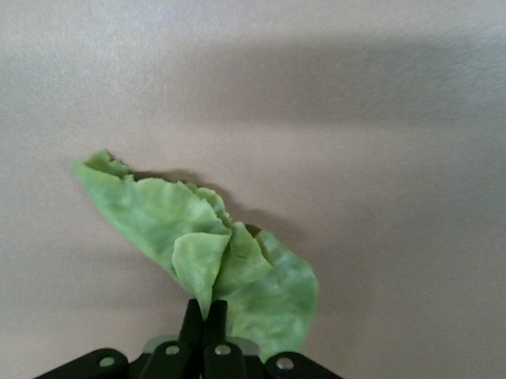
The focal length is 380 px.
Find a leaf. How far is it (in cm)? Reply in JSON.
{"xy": [208, 240], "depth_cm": 15.3}
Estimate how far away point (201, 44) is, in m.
0.145
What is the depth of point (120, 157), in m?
0.161
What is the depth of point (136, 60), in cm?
14.8
